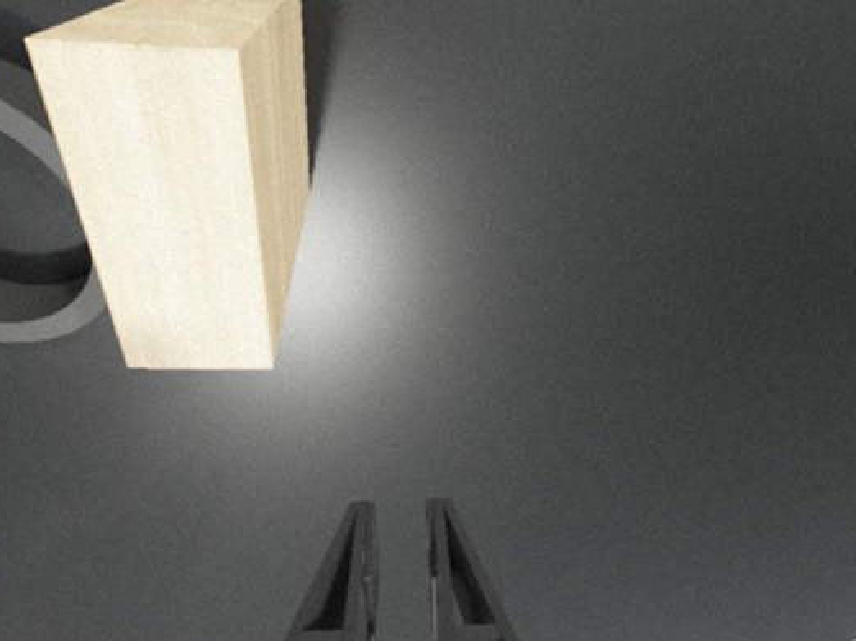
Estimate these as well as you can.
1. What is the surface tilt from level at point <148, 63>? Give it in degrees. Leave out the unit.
0
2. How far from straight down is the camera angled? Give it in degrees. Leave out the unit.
37
